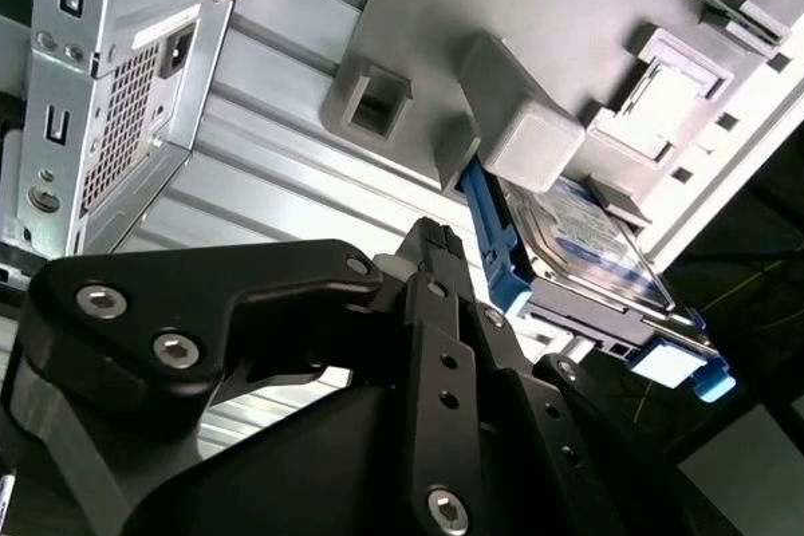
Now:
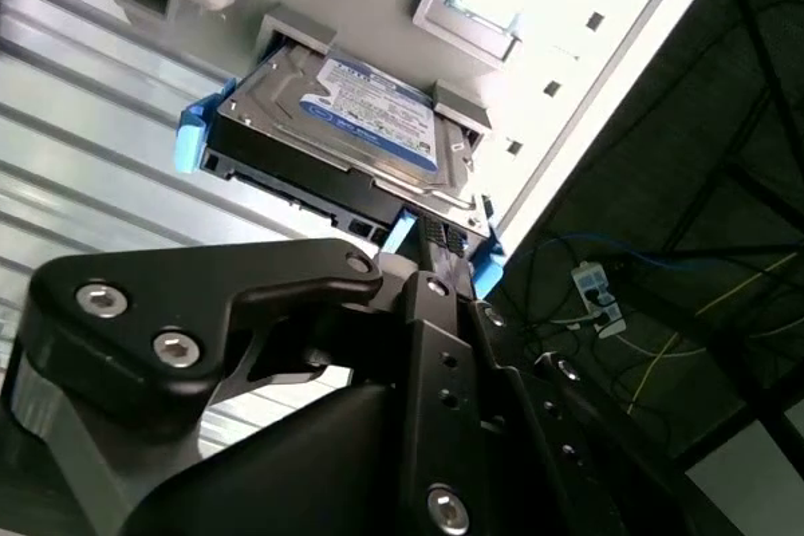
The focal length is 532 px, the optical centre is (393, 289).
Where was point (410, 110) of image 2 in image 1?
[595, 216]
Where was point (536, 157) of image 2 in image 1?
[663, 231]
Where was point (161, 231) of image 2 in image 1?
hidden
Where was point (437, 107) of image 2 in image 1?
[608, 208]
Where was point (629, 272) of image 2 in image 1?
hidden
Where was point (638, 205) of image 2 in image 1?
hidden
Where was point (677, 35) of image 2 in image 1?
hidden
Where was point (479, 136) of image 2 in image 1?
[639, 228]
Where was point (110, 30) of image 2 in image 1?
[301, 134]
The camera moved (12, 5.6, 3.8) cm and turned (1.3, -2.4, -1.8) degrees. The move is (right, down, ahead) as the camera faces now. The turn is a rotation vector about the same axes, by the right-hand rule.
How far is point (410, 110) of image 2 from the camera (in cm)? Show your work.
Same point in image 1: (595, 216)
Lens distortion: small
Corrected for the turn = (595, 216) rotated by (-1.3, 2.4, 1.8) degrees = (622, 234)
Disparity in x = 622 - 410 = 212 px
Pixels from centre = 622 - 393 = 229 px
Depth = (focal length · move right - pixels from centre · move ahead) / disparity = (532 · 12 - 229 · 3.8) / 212 = (6384 - 870.2) / 212 = 5513.8 / 212 = 26.0 cm
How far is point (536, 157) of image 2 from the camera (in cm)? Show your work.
Same point in image 1: (663, 231)
Lens distortion: small
Corrected for the turn = (663, 231) rotated by (-1.3, 2.4, 1.8) degrees = (693, 251)
Disparity in x = 693 - 536 = 157 px
Pixels from centre = 693 - 393 = 300 px
Depth = (focal length · move right - pixels from centre · move ahead) / disparity = (532 · 12 - 300 · 3.8) / 157 = (6384 - 1140) / 157 = 5244 / 157 = 33.4 cm
